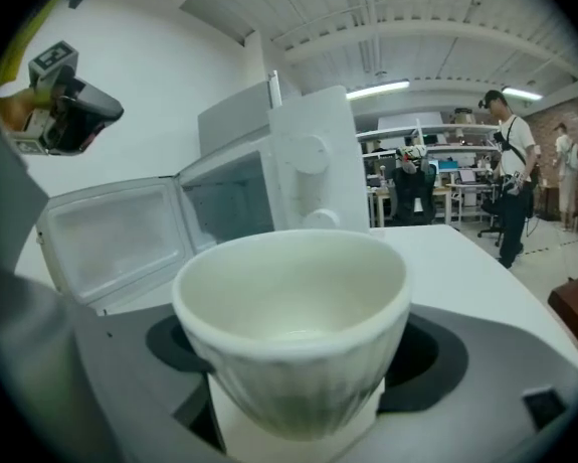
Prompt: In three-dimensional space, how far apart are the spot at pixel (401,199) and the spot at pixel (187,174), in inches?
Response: 81.3

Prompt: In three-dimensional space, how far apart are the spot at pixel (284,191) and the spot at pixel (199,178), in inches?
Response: 10.0

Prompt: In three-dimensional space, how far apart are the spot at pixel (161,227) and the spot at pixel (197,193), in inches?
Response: 5.3

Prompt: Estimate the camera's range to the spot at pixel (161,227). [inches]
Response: 12.5

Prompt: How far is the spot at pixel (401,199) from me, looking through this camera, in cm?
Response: 156.9

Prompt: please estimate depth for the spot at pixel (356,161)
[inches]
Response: 5.2

